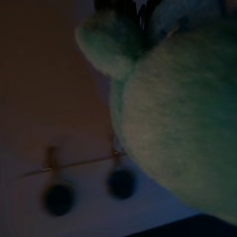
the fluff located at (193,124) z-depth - 6.8 centimeters
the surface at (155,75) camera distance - 6.9 centimeters
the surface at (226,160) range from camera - 6.6 centimeters
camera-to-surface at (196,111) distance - 6.7 centimeters
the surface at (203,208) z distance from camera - 8.0 centimeters
